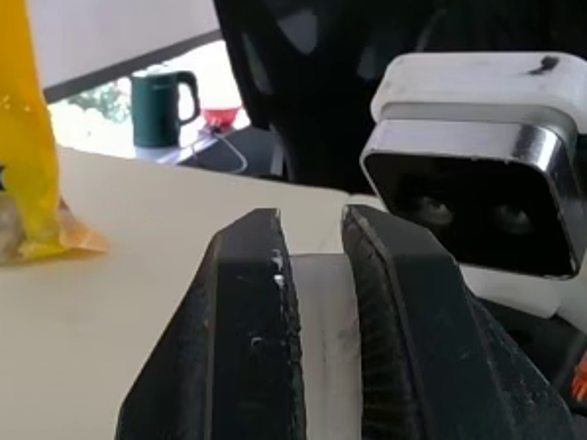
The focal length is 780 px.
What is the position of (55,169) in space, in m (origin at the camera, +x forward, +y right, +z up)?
(0.555, -0.175, 0.036)

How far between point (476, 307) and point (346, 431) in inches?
0.88

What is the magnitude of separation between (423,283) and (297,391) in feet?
0.061

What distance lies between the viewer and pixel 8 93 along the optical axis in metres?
0.505

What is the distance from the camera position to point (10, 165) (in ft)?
1.705

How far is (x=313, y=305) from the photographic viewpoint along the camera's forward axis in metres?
0.092

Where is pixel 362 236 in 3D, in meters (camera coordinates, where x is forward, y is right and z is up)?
(0.093, 0.008, -0.002)

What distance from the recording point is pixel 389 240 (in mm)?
87

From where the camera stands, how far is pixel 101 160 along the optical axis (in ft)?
2.454

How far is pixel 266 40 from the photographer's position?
1.080 meters

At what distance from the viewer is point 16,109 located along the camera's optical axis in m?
0.512

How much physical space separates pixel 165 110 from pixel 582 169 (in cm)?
147.5

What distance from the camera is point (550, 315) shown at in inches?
7.41

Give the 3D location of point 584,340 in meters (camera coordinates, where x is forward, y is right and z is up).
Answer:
(0.183, 0.066, -0.028)

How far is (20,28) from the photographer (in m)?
0.493

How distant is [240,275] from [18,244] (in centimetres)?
49.9
